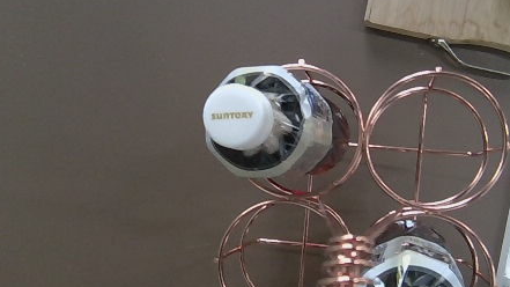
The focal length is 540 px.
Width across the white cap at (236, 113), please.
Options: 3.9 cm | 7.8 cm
3.9 cm
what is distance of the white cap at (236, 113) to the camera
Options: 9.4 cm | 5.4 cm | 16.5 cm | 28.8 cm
28.8 cm
